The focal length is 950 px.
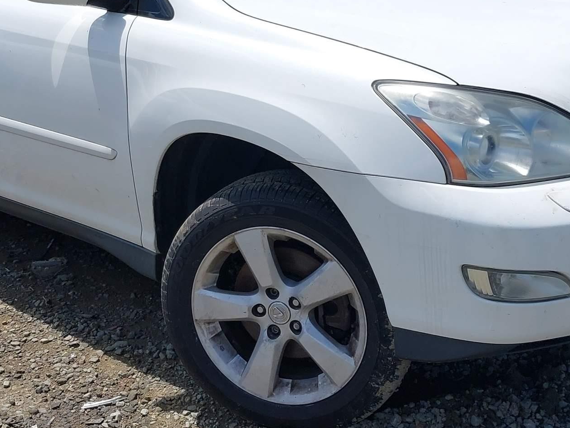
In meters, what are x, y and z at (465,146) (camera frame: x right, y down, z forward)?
(0.47, -0.18, 2.47)

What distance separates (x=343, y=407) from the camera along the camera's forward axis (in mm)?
2879

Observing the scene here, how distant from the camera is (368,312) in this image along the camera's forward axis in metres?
2.70

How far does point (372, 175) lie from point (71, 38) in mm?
1334

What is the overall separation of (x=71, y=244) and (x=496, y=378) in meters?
2.26

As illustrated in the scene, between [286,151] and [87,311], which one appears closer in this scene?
[286,151]

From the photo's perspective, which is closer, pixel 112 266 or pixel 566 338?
pixel 566 338

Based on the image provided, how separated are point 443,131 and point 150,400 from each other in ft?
4.86

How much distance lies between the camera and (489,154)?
2.48 m

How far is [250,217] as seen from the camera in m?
2.82

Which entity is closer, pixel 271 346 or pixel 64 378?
pixel 271 346

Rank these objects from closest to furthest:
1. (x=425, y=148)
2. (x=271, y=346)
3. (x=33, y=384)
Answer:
1. (x=425, y=148)
2. (x=271, y=346)
3. (x=33, y=384)

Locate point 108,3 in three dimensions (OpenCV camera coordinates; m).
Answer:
(-0.60, -0.72, 3.19)

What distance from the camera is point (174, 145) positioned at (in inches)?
120

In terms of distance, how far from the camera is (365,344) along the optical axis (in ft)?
9.05

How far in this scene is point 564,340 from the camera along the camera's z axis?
264cm

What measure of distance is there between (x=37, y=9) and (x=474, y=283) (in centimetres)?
192

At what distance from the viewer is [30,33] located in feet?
11.2

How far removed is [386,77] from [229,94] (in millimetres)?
499

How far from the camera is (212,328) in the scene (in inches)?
121

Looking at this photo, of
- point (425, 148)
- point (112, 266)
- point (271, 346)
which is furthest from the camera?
point (112, 266)

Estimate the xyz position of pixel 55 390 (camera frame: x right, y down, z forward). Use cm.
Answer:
(-81, 62, 342)

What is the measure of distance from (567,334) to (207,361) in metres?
1.13
